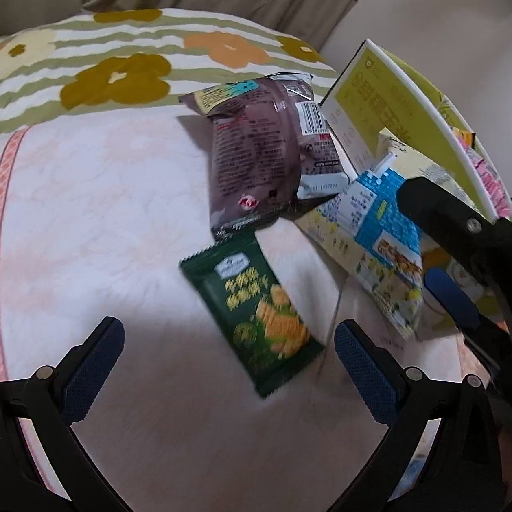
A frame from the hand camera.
The breadth of the green cracker packet at (255, 313) is about 5 centimeters.
The green box is at a depth of 21 centimeters.
The depth of the brown packet at (259, 163) is 16 centimeters.
Along the camera's viewing axis, the green cracker packet at (255, 313) is 15 centimeters out.
